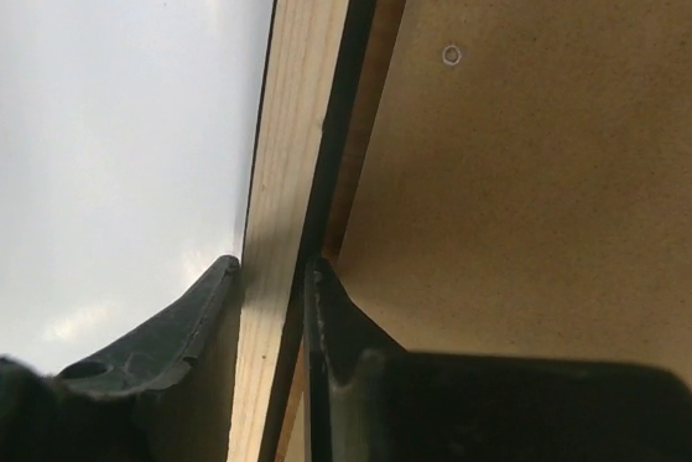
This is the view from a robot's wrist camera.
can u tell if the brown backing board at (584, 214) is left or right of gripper right
